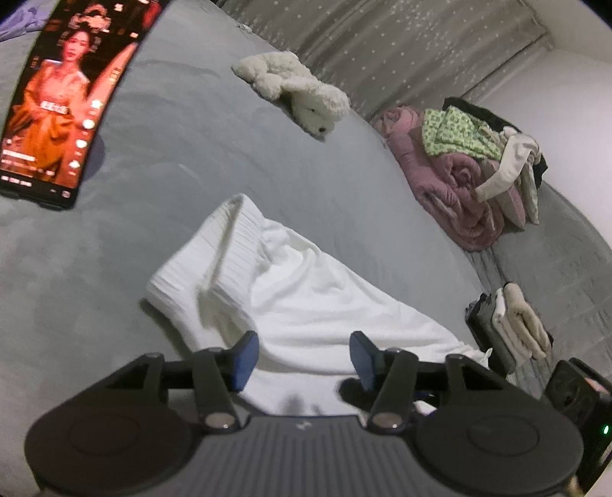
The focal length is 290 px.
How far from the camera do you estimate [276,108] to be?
0.522 meters

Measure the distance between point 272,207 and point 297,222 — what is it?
3.6 centimetres

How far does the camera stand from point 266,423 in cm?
6.0

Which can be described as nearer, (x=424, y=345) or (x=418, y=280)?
(x=424, y=345)

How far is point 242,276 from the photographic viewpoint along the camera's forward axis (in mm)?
178

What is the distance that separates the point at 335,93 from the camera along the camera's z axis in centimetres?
53.3

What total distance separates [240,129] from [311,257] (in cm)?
22.2

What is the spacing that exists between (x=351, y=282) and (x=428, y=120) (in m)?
1.245

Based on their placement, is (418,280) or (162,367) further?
(418,280)

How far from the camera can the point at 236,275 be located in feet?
0.570

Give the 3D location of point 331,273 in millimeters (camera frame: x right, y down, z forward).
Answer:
(29, 4, 302)

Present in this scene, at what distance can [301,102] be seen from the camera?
0.534 metres

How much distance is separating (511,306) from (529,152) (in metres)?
0.808

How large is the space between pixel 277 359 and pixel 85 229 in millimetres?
162

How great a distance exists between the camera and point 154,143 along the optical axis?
22.9cm

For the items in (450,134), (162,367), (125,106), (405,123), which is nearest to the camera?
(162,367)

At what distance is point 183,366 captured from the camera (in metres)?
0.089

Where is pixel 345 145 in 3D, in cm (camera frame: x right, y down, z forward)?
(11.6, -34.0, 72.6)

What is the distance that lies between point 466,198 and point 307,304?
108.0 centimetres

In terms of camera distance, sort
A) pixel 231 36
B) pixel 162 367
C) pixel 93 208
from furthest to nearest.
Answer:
pixel 231 36 → pixel 93 208 → pixel 162 367

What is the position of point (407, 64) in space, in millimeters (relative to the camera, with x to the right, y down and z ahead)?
(888, -1750, 1849)

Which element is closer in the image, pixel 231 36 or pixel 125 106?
pixel 125 106

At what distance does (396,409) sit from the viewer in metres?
0.064
